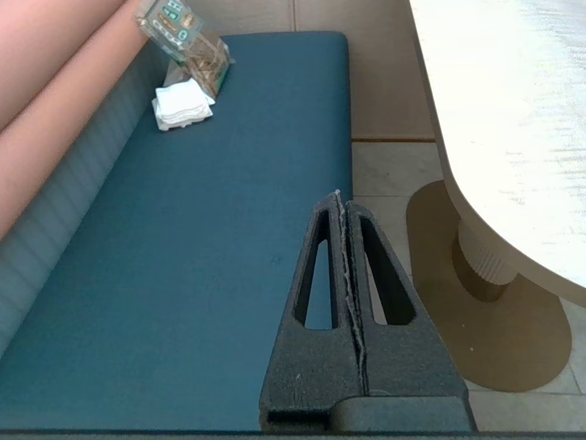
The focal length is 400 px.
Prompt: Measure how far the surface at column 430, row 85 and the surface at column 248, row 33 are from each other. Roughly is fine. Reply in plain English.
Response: The distance of the surface at column 430, row 85 from the surface at column 248, row 33 is about 112 centimeters.

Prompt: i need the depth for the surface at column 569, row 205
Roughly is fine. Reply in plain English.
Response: By my estimate, the surface at column 569, row 205 is 34 centimeters from the camera.

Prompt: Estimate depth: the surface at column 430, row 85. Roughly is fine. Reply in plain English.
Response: From where the picture was taken, the surface at column 430, row 85 is about 49 centimeters away.

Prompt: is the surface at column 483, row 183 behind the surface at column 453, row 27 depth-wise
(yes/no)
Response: No

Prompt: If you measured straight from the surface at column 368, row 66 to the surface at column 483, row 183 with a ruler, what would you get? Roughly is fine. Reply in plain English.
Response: The surface at column 368, row 66 and the surface at column 483, row 183 sit about 132 centimeters from each other.

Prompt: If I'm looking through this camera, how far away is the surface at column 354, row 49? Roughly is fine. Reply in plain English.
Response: By my estimate, the surface at column 354, row 49 is 150 centimeters from the camera.

